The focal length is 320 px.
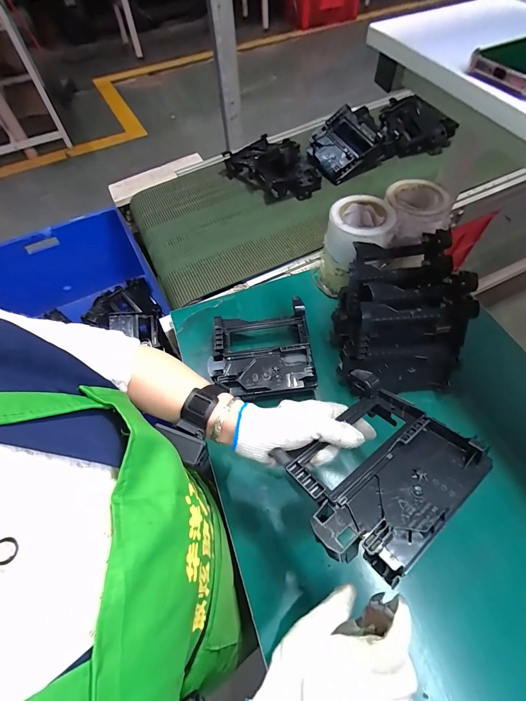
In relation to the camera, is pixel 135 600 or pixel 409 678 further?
pixel 409 678

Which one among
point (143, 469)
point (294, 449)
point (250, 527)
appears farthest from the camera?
point (250, 527)

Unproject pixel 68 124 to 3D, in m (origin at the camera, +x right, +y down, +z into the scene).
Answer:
(-1.307, -1.517, 2.155)

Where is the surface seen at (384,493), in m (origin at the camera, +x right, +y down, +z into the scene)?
(0.119, 0.140, 0.314)

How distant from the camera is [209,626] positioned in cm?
38.0

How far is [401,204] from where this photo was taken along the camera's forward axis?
1.965ft

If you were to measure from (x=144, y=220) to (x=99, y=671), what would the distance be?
3.062 ft

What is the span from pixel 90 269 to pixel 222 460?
109.1 cm

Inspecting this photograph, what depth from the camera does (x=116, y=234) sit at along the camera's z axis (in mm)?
1188

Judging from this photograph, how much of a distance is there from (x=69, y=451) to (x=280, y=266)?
625 mm

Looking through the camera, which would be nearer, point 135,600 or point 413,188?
point 135,600

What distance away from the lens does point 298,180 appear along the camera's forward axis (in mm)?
848

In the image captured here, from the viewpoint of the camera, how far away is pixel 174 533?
0.254 metres

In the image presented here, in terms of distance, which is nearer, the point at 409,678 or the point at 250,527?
the point at 409,678

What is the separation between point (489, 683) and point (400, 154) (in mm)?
1131

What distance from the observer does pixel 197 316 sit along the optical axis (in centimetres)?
66.4

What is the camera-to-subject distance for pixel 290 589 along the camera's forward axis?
0.428 m

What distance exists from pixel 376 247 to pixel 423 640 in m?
0.563

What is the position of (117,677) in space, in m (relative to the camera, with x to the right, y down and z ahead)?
(-0.084, 0.188, 0.184)

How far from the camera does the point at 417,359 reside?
0.509m

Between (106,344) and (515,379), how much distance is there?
66.8 centimetres

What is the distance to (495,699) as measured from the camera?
36.6 centimetres

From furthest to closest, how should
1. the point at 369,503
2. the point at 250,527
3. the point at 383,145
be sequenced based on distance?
the point at 383,145 → the point at 250,527 → the point at 369,503
